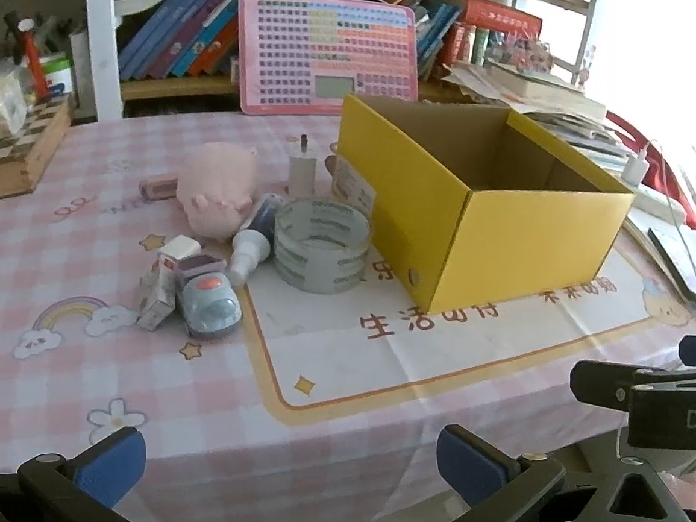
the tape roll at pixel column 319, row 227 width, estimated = 3.0 inches
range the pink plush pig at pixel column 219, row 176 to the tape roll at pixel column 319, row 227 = 4.1 inches
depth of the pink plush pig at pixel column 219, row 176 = 14.9 inches
